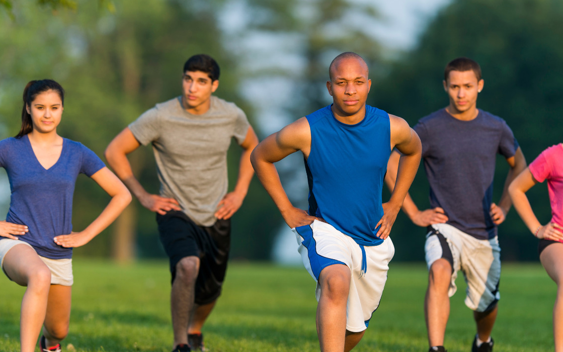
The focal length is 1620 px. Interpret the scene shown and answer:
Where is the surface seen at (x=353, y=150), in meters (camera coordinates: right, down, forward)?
(0.52, -0.18, 11.60)

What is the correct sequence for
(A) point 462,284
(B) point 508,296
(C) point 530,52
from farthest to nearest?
(C) point 530,52 > (A) point 462,284 > (B) point 508,296

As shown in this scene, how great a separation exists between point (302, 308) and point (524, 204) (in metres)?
16.5

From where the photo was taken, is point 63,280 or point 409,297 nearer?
point 63,280

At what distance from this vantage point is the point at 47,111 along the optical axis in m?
13.3

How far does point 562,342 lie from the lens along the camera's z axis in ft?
43.1

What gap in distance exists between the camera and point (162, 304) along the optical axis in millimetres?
29973

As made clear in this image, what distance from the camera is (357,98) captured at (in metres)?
11.4

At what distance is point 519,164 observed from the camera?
15.7 m

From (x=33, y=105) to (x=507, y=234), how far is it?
6641 cm

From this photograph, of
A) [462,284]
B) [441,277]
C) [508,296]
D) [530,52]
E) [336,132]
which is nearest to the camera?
[336,132]

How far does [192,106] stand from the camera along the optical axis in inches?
645

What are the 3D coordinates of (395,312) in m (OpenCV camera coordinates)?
(2.00, 2.41, 28.44)

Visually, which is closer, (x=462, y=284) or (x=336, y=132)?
(x=336, y=132)

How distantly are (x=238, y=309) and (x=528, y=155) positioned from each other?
45852 mm

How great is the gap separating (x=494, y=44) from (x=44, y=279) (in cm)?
6834

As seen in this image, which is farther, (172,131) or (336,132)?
(172,131)

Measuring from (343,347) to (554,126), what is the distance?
6501 centimetres

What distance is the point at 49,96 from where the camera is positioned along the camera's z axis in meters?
13.3

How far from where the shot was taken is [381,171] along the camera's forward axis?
11.8 metres

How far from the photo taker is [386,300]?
33021 millimetres

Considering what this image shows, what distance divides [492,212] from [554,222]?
1475mm

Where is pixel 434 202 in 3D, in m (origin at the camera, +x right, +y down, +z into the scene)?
(1.45, 0.25, 15.28)
